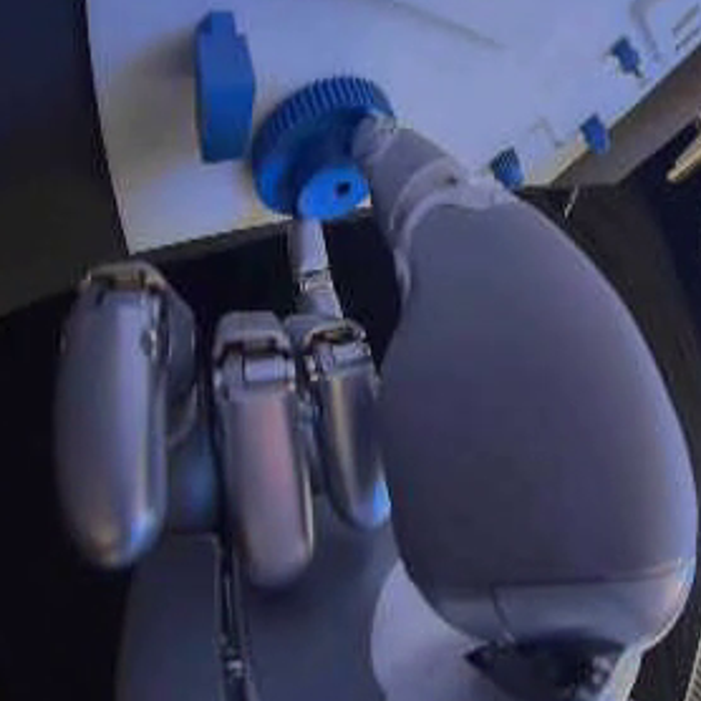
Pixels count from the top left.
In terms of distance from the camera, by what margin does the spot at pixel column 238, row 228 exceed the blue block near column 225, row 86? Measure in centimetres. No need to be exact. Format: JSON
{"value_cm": 10}
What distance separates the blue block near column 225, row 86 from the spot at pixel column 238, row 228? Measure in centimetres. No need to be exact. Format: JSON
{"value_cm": 10}
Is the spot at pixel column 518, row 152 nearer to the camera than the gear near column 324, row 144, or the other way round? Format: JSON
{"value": "gear near column 324, row 144"}
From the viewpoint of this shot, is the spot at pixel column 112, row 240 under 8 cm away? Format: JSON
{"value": false}
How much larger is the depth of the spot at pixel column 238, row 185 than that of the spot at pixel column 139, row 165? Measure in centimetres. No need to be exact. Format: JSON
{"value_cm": 3}
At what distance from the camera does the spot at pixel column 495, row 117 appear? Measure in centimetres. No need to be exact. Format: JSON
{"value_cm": 16}
